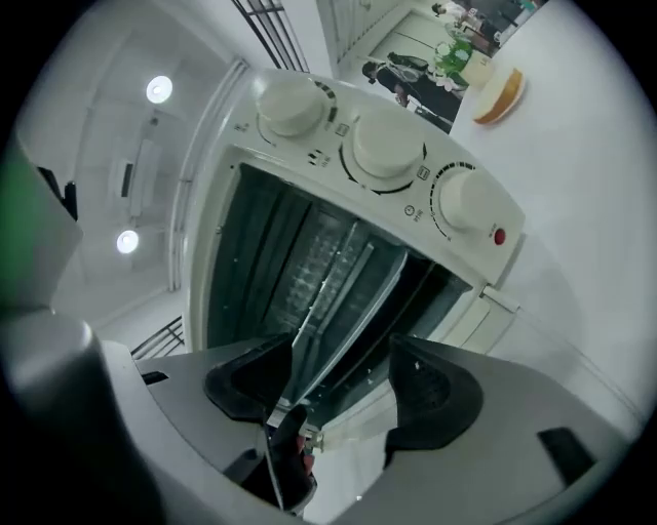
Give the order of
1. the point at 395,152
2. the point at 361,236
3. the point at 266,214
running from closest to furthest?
the point at 395,152 < the point at 266,214 < the point at 361,236

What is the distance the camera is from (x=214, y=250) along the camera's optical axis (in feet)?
0.366

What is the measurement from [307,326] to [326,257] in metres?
0.199

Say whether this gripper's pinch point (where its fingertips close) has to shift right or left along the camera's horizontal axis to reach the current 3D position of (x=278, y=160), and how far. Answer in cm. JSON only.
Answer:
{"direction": "left", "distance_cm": 3.0}

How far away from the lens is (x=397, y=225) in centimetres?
9.1

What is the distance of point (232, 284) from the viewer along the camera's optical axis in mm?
161

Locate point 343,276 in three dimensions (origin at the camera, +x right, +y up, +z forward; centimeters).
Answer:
(1.4, -3.2, 35.9)

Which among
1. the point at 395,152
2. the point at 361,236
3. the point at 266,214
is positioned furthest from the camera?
the point at 361,236

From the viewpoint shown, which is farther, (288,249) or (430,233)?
(288,249)

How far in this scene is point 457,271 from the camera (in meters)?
0.099

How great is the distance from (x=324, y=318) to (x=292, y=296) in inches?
3.98

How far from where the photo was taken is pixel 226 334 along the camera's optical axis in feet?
0.641

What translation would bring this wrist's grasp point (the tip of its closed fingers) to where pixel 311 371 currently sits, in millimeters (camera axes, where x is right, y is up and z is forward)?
(-49, -185, 188)

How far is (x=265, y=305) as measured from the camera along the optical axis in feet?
1.142

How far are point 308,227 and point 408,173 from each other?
0.273 metres

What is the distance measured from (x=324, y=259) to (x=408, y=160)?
0.967 feet

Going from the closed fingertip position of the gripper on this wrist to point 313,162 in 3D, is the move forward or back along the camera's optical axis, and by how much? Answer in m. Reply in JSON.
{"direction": "back", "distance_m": 0.024}

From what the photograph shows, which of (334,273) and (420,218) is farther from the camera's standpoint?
(334,273)

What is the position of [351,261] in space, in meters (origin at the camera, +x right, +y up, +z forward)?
(0.032, 0.001, 0.347)

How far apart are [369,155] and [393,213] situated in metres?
0.037

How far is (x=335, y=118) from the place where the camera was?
0.073m

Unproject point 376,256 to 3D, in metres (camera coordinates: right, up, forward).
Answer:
(0.081, 0.012, 0.318)

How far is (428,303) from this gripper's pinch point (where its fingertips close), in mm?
117

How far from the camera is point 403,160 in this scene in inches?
2.82

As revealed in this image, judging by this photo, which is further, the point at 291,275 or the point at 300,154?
the point at 291,275

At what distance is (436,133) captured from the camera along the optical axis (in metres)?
0.069

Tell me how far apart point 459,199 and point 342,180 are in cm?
7.2
